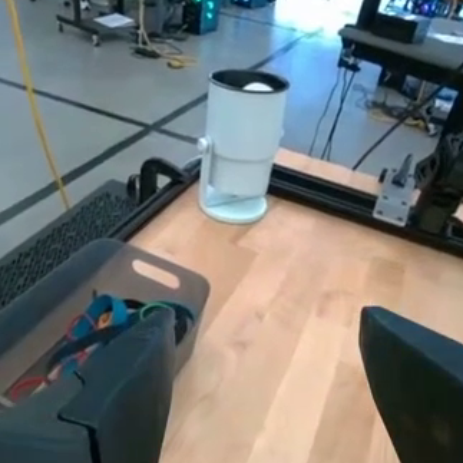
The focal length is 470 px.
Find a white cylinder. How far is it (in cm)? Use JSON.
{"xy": [244, 119], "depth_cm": 58.3}
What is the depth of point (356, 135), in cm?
330.1
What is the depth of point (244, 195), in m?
0.666
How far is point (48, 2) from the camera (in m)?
5.154
